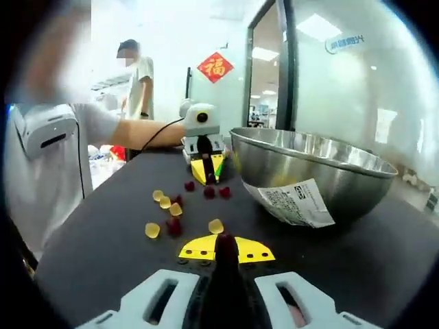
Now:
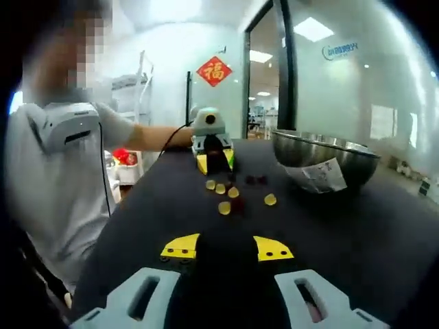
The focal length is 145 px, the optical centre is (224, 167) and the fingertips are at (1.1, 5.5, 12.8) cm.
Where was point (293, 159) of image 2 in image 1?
[253, 174]
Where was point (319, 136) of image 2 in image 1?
[308, 138]
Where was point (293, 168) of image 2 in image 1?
[253, 188]
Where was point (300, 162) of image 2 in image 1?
[263, 179]
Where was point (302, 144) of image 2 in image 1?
[268, 154]
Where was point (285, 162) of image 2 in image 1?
[245, 177]
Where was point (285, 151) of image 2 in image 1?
[244, 163]
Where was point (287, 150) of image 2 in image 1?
[245, 161]
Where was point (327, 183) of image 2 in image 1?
[299, 215]
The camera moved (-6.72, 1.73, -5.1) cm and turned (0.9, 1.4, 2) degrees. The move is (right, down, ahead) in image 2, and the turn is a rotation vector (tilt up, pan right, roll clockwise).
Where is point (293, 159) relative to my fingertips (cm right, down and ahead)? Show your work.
Same point in image 1: (253, 174)
Lens distortion: too large to triangulate
Estimated depth ~ 17.0 cm
Right of the camera ~ 8.7 cm
Down from the camera ~ -1.1 cm
From the fingertips = (right, down, depth) - fingertips = (8.7, -1.1, 17.0) - (1.1, 5.5, 12.8) = (7.6, -6.6, 4.2) cm
Would closing now pinch that exact spot? no
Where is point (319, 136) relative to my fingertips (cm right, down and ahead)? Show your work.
Same point in image 1: (308, 138)
Lens distortion: too large to triangulate
Estimated depth ~ 24.9 cm
Right of the camera ~ 19.6 cm
Down from the camera ~ -6.6 cm
From the fingertips = (right, down, depth) - fingertips = (19.6, -6.6, 24.9) - (1.1, 5.5, 12.8) = (18.5, -12.1, 12.1) cm
Would closing now pinch that exact spot? no
